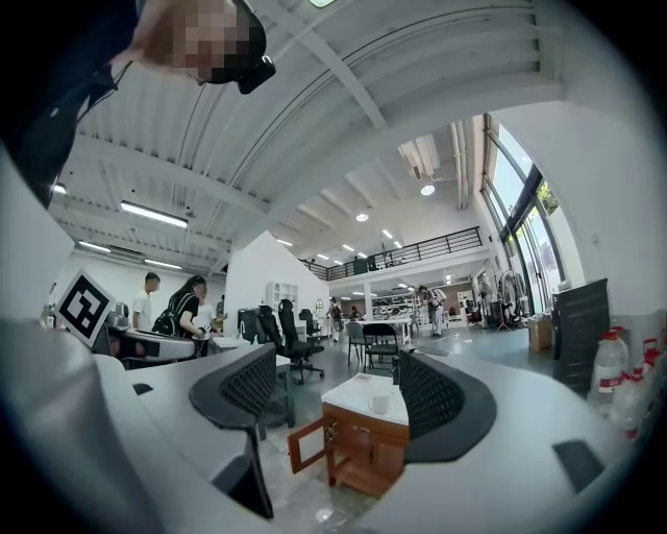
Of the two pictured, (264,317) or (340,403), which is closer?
(340,403)

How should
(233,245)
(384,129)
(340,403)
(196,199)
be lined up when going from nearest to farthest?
(340,403), (384,129), (196,199), (233,245)

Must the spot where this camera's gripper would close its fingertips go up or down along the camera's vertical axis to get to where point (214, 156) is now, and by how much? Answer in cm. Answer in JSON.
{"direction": "up", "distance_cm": 122.9}

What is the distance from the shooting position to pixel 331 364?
8.391 feet

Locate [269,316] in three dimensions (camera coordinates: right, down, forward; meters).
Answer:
(-1.017, 0.759, 2.275)

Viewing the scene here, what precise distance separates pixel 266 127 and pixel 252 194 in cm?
102.6

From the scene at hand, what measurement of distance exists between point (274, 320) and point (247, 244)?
1628 mm

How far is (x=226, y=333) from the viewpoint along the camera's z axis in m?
2.530

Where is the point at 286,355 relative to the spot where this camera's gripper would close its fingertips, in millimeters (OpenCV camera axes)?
(-630, 1087, 1739)

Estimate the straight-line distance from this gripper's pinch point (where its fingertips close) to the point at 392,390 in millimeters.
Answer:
931

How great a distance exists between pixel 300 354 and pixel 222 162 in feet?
8.310

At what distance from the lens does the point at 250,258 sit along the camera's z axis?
3505 millimetres

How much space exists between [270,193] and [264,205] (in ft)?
0.712

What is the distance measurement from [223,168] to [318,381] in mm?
2943

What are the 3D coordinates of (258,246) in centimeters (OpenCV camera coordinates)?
(-196.7, -54.3, 381.5)

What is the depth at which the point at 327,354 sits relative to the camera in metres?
3.289

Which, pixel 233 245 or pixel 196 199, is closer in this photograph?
pixel 196 199

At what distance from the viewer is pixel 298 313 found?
4.658 m

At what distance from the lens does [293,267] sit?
489.9 cm

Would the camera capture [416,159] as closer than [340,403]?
No

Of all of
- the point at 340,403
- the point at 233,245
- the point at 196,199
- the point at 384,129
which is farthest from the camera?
the point at 233,245

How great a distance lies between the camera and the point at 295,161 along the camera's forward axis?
1524 millimetres

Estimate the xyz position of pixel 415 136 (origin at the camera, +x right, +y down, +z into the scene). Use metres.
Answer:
(0.684, -1.121, 1.020)

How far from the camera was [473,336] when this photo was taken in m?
2.964

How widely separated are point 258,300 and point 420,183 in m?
6.653

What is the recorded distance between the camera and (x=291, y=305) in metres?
2.075

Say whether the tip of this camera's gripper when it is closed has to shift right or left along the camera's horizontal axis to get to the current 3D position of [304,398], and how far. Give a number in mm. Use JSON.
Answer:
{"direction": "left", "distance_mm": 319}
